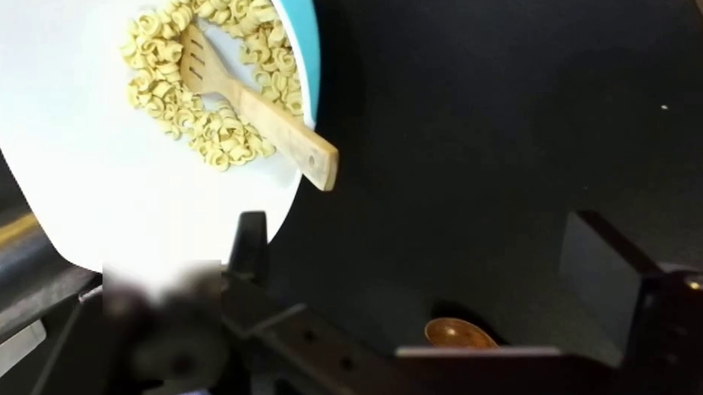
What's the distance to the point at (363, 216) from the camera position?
53.8 centimetres

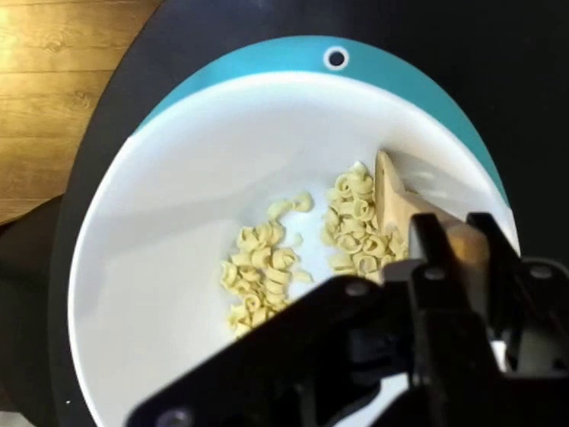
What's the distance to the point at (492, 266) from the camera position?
13.7 centimetres

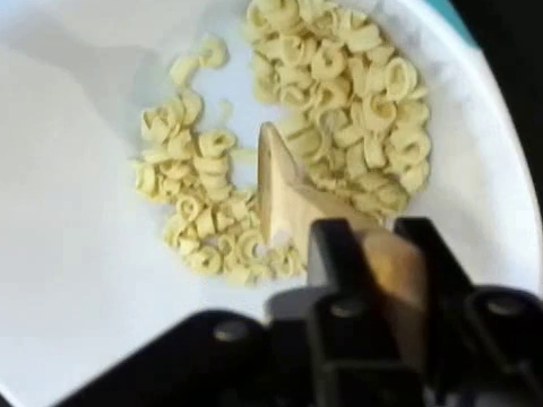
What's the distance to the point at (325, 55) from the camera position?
43.3 centimetres

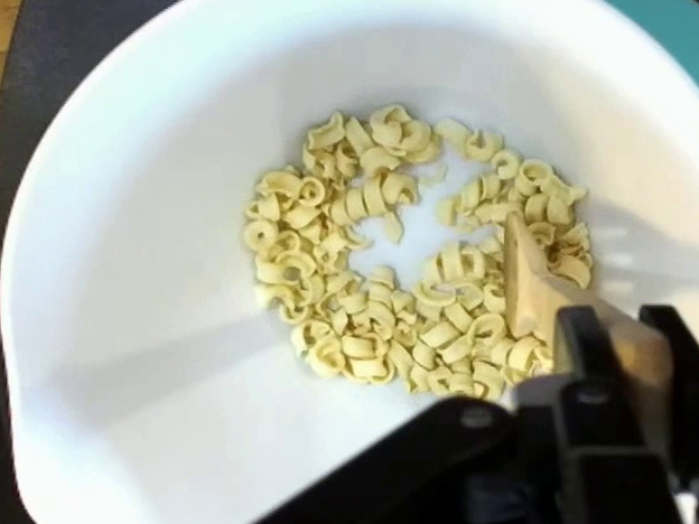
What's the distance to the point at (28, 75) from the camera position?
48.5 centimetres

